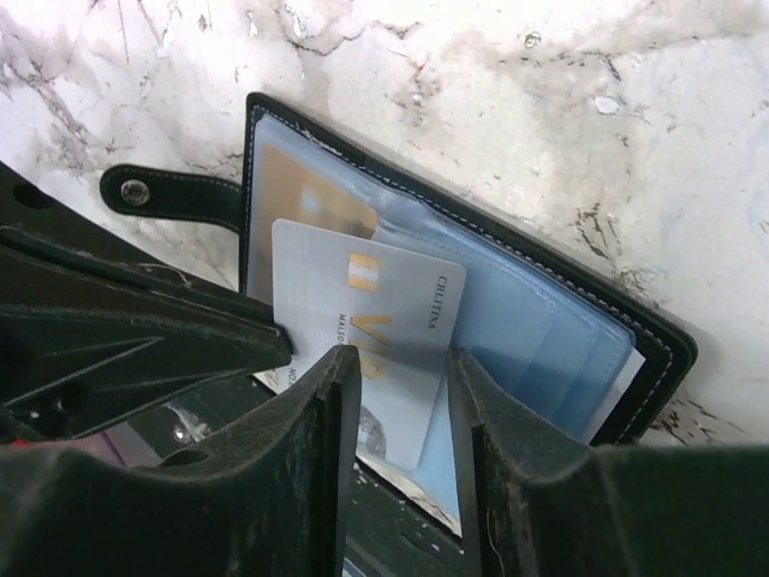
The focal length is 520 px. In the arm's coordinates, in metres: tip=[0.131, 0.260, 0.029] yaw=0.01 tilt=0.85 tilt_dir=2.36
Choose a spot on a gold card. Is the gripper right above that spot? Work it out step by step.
Gold card: at (299, 197)
Going straight down, the gripper lands at: (415, 351)
Gap right in the picture ≈ -0.051 m
Gap up in the picture ≈ 0.041 m
Picture right, in the arm's axes = (cos(yaw), sin(yaw)) = (cos(0.01), sin(0.01)) = (1.000, 0.010)
Picture up, in the arm's axes = (-sin(yaw), cos(yaw)) = (-0.010, 1.000)
Move = gap right × picture right + gap up × picture up = -0.051 × (1.000, 0.010) + 0.041 × (-0.010, 1.000) = (-0.051, 0.040) m
Target = tip + move = (0.131, 0.260) + (-0.051, 0.040) = (0.080, 0.300) m
Distance to move = √((-0.051)² + 0.040²) = 0.065 m
Lined up (within 0.02 m)? 0.065 ≥ 0.02, so no
